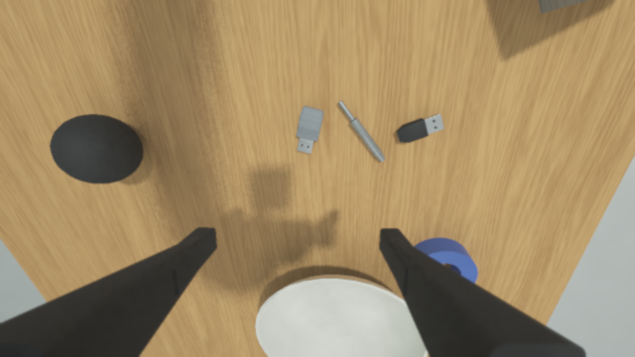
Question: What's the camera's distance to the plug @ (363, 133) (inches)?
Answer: About 7.5 inches.

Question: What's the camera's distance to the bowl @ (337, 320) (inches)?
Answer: About 11.5 inches.

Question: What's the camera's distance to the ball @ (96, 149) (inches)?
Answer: About 7.0 inches.

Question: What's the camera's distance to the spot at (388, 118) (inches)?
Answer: About 7.5 inches.

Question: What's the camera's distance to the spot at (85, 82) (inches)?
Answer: About 8.2 inches.

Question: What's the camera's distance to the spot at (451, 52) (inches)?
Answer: About 6.6 inches.

